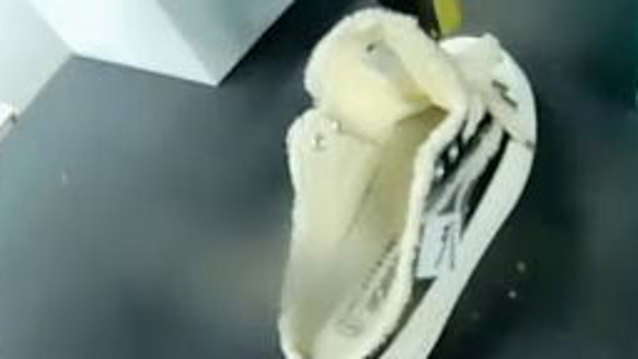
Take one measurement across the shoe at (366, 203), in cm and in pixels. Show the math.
Physical span ~ 12.6 cm
Endpoints: (292, 185), (495, 236)
Apparent span = sqrt((495 - 292)**2 + (236 - 185)**2) = 209 px
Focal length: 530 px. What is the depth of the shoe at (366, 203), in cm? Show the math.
Distance from the camera = focal length * physical span / apparent span = 530 * 12.6 / 209 = 32.0 cm
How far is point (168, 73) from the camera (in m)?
0.58
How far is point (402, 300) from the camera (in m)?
0.27
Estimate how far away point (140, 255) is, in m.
0.43
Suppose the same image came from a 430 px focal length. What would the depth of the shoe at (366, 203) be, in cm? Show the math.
Distance from the camera = focal length * physical span / apparent span = 430 * 12.6 / 209 = 25.9 cm
